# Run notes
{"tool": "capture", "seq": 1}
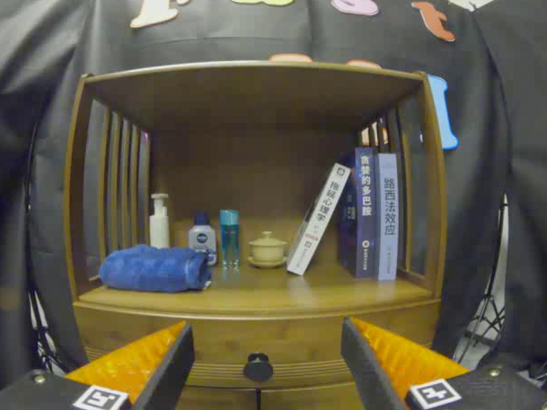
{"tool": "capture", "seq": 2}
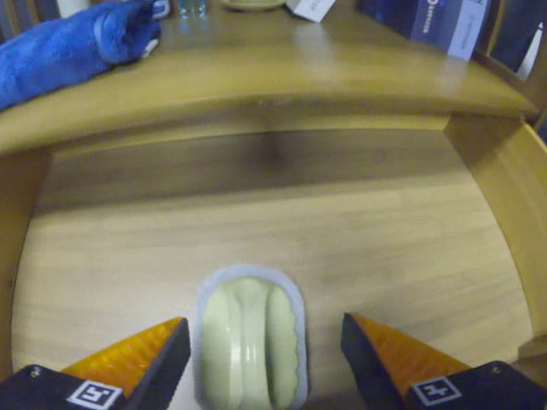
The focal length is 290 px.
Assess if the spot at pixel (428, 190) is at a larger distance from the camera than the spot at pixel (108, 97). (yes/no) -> Yes
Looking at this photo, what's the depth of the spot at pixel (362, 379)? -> 0.103 metres
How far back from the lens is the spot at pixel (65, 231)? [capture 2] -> 0.228 metres
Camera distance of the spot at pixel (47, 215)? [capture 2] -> 0.238 metres
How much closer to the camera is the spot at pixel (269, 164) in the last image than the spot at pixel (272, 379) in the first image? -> 0.047 metres
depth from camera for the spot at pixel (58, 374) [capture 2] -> 0.064 metres
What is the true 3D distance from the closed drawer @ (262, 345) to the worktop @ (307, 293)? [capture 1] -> 0.123 metres
